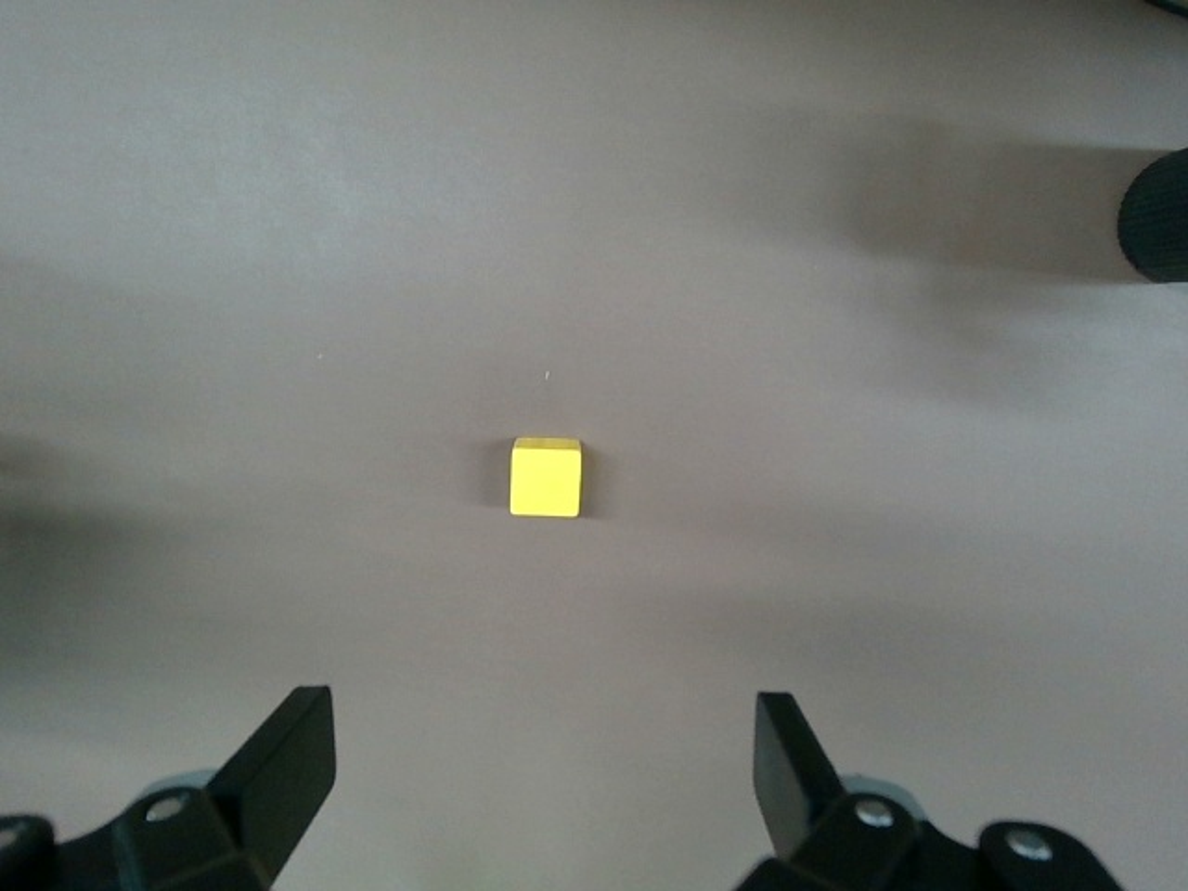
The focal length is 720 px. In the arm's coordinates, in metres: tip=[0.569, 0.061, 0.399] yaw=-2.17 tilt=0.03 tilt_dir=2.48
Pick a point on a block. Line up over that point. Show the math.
Block: at (546, 476)
Going straight down, the gripper lands at: (579, 458)
Offset right in the picture ≈ -0.025 m
Offset up in the picture ≈ -0.012 m
Picture right, in the arm's axes = (cos(yaw), sin(yaw)) = (cos(-2.17), sin(-2.17)) = (-0.564, -0.826)
Picture up, in the arm's axes = (-sin(yaw), cos(yaw)) = (0.826, -0.564)
Move = offset right × picture right + offset up × picture up = -0.025 × (-0.564, -0.826) + (-0.012) × (0.826, -0.564) = (0.004, 0.027) m
Target = tip + move = (0.569, 0.061) + (0.004, 0.027) = (0.573, 0.088) m
Length of the move = √(0.004² + 0.027²) = 0.027 m
Lined up before moving (within 0.02 m)? 0.027 ≥ 0.02, so no
